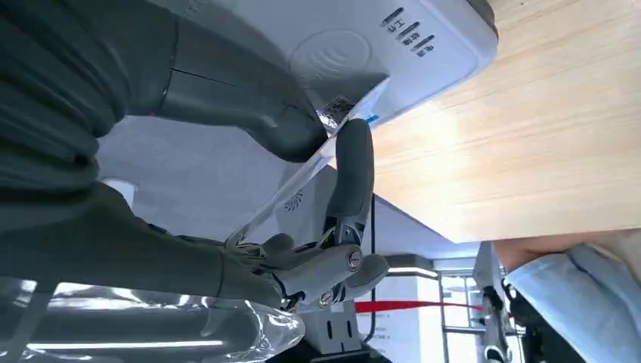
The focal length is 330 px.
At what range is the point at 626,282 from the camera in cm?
51.8

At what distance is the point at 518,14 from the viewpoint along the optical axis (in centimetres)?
12.4
